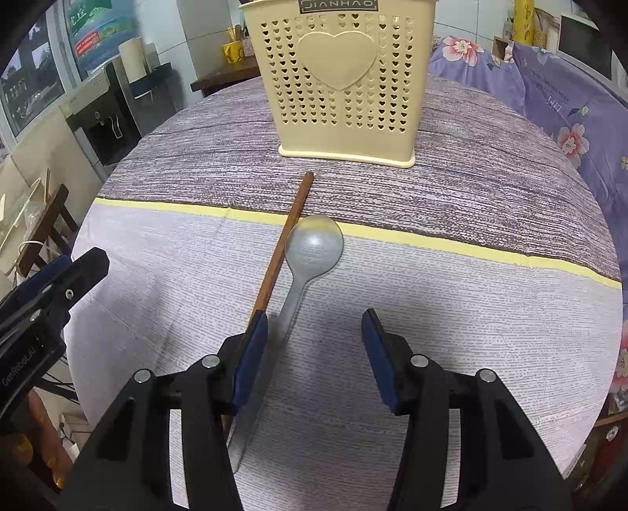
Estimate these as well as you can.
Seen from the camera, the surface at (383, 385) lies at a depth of 0.076 m.
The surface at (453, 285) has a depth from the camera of 0.132 m.
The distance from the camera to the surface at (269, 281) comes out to 0.143 m.
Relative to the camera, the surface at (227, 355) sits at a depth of 0.081 m.
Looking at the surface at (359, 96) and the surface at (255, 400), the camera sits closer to the surface at (255, 400).
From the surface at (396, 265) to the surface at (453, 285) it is 0.040 m.
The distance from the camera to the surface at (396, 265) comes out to 0.145 m.
